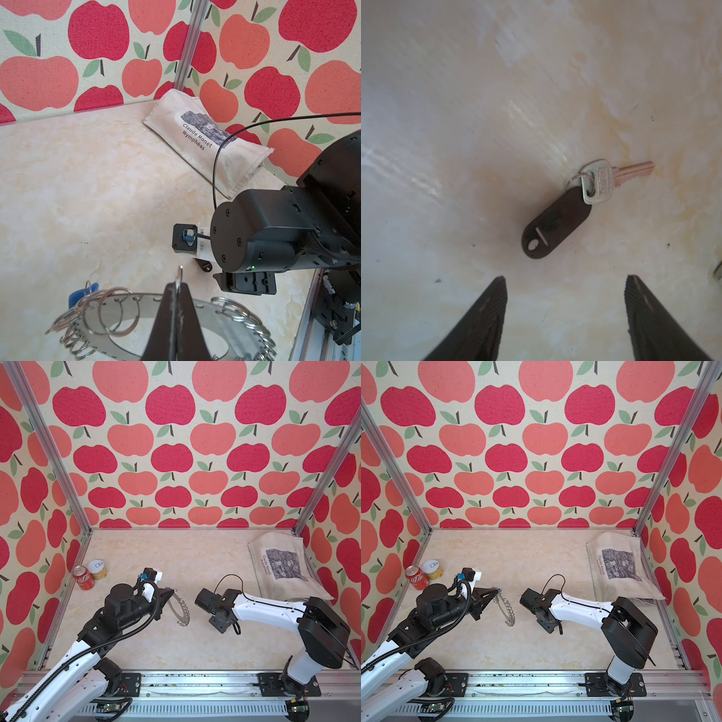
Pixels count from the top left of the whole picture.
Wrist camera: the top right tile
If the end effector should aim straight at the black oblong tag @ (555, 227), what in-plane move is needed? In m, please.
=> 0.004 m left; 0.009 m up
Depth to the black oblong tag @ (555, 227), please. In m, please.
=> 0.116 m
